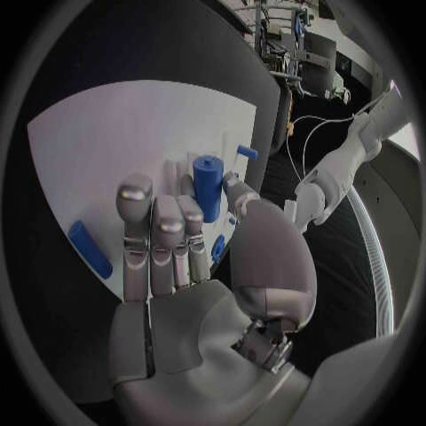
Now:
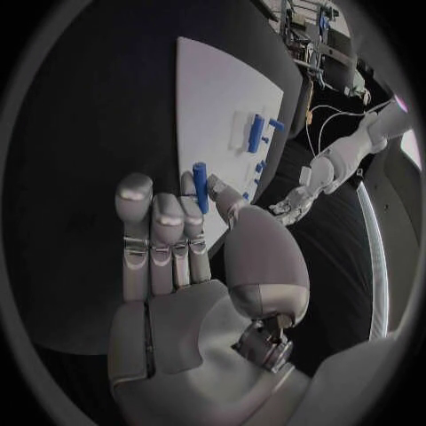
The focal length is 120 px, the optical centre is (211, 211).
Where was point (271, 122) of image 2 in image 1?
[240, 150]
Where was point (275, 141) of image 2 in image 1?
[251, 168]
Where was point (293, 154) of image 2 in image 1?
[277, 168]
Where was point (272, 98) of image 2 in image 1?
[240, 118]
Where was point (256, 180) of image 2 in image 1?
[231, 221]
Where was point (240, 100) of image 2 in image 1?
[173, 141]
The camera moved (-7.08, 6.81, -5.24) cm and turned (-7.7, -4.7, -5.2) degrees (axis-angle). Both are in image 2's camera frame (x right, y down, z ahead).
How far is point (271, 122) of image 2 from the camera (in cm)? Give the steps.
Match in image 1: (240, 150)
Lens distortion: too large to triangulate
Depth ≈ 26.1 cm
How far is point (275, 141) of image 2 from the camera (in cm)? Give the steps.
Match in image 1: (251, 168)
Lens distortion: too large to triangulate
Depth ≈ 43.6 cm
